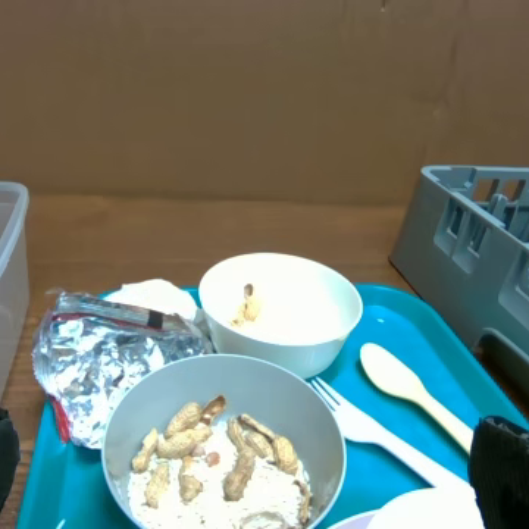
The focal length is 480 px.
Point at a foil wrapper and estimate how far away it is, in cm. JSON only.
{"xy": [105, 343], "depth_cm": 29.0}
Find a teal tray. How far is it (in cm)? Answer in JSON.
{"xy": [69, 498], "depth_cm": 25.0}
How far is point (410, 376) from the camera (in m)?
0.34
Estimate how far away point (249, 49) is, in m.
0.54
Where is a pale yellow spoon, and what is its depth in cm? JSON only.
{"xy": [388, 373], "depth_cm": 34.0}
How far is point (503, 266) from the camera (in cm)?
36.0
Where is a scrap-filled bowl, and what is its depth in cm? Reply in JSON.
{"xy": [265, 394], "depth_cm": 28.5}
